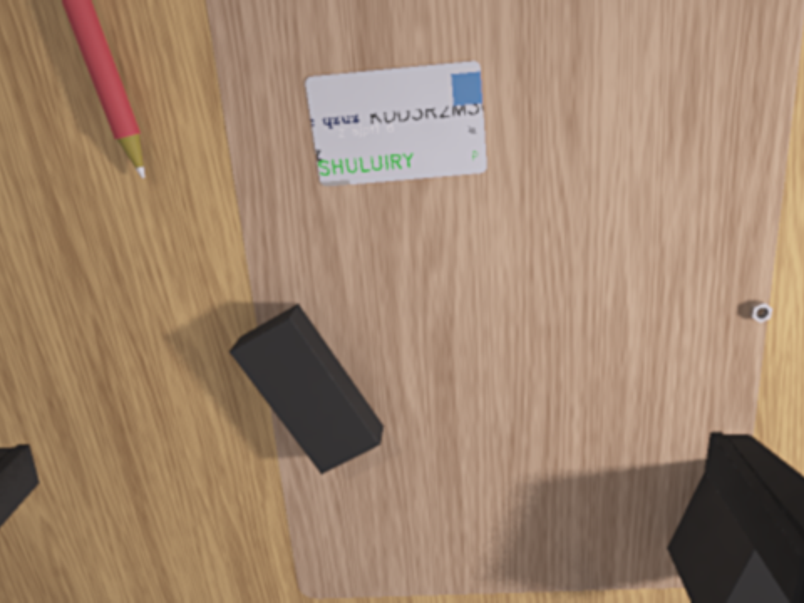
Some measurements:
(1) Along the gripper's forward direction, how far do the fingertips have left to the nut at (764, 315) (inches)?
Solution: around 9.6 in
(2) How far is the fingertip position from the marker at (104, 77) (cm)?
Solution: around 29.1 cm
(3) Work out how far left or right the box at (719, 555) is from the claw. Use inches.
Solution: 6.5 in right
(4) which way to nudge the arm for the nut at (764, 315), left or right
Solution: right
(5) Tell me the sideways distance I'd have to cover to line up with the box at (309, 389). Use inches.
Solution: 2.2 in left
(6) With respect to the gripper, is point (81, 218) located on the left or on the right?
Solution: left
